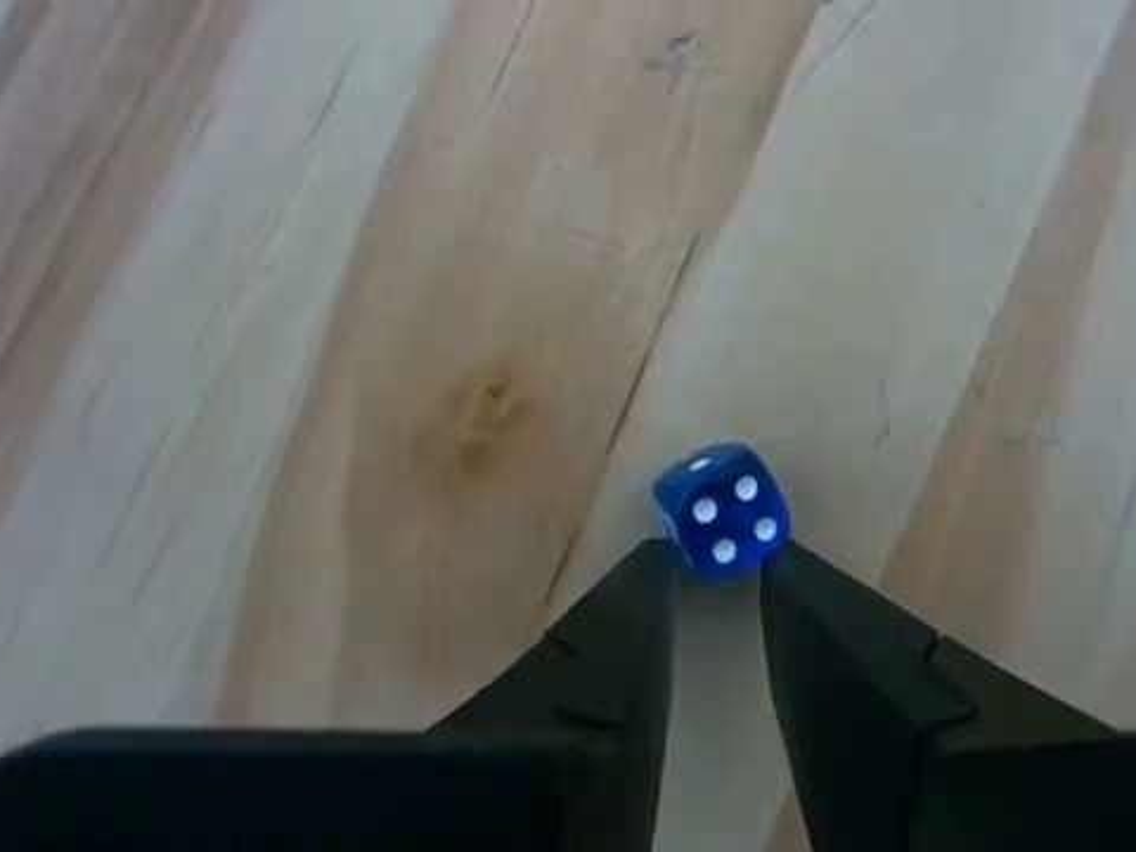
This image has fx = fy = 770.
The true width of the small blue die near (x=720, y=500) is 1.5 cm.
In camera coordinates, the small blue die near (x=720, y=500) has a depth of 10.0 cm.
